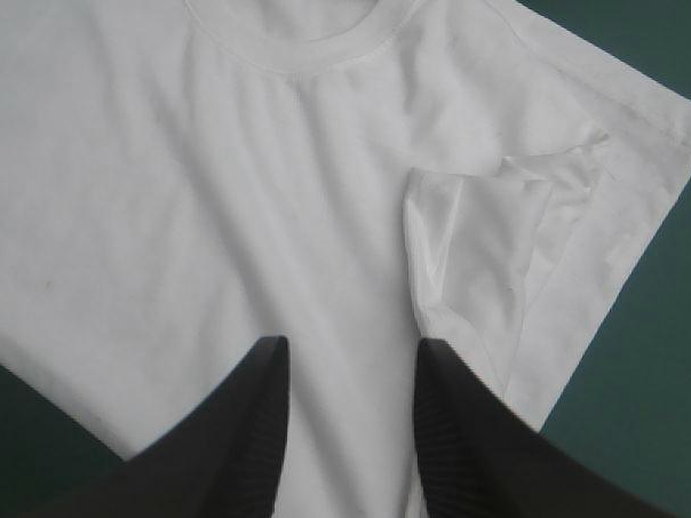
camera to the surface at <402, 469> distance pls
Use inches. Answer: 11.6in
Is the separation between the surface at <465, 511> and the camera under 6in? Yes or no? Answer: Yes
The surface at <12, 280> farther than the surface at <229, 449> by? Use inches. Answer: 9.3in
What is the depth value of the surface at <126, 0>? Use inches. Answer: 13.6in
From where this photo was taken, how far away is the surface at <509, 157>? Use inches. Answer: 12.6in
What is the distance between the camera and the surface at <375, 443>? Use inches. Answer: 11.6in
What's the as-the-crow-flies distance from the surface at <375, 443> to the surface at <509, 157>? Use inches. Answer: 6.8in
